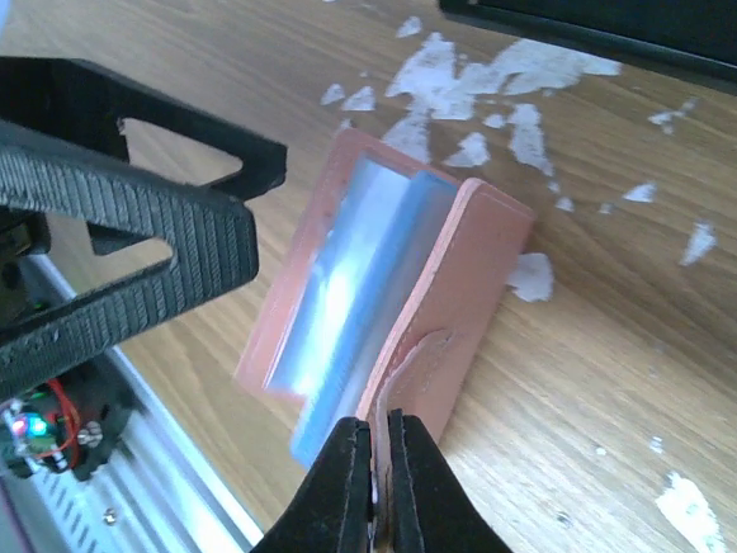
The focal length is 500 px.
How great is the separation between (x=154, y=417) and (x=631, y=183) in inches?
10.83

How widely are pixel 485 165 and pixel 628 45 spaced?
0.07 m

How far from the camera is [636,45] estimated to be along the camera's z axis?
141mm

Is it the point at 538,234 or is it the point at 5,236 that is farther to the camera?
the point at 538,234

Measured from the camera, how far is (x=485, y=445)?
7.46 inches

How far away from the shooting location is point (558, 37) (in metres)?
0.16

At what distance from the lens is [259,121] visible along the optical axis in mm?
265

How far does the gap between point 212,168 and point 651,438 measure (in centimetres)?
24.6

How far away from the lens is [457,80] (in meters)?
0.21

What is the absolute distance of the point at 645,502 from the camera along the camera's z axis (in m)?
0.16

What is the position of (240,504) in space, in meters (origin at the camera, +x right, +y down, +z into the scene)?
(-0.065, 0.116, 0.253)

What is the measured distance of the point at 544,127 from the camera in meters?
0.19

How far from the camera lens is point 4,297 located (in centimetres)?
13.3

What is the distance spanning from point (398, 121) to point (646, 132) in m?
0.10

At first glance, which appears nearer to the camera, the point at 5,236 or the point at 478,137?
the point at 5,236

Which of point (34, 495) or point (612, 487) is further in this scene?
point (34, 495)

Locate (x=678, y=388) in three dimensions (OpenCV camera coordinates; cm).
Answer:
(10.0, 3.6, 15.8)
